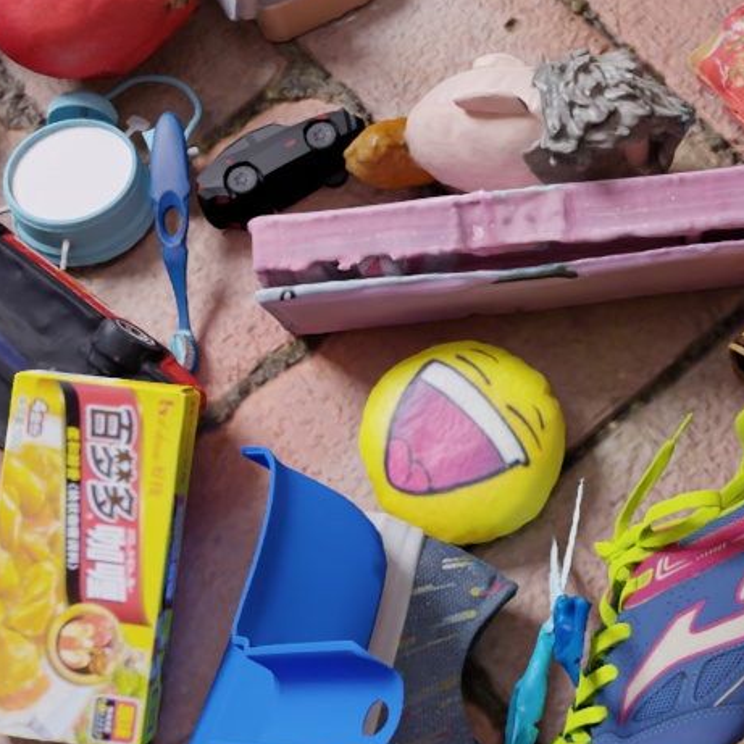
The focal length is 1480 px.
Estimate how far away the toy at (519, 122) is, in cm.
70.5
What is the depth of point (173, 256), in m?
0.710
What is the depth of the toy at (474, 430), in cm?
66.6
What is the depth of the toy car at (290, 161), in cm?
74.2
